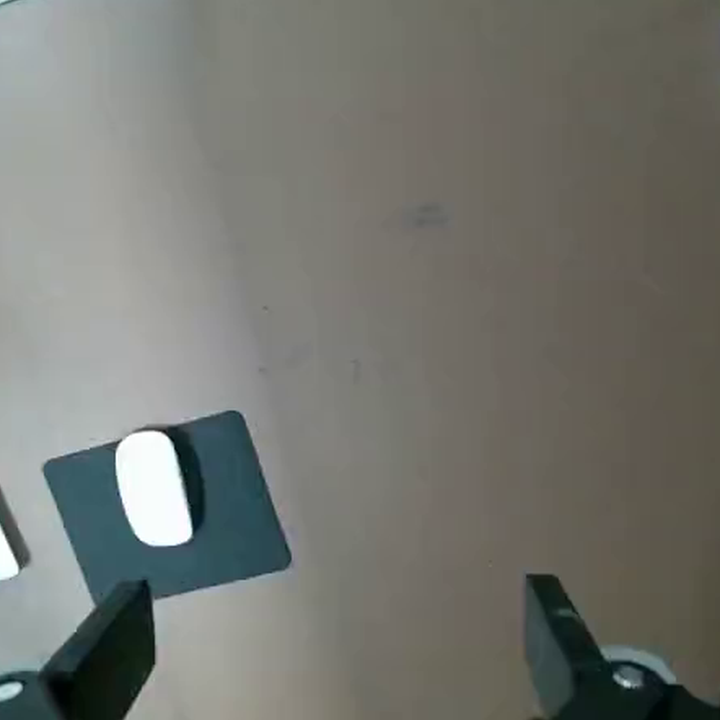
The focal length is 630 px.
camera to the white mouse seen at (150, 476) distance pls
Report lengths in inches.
22.7 in
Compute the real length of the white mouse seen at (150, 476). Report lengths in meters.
0.110 m
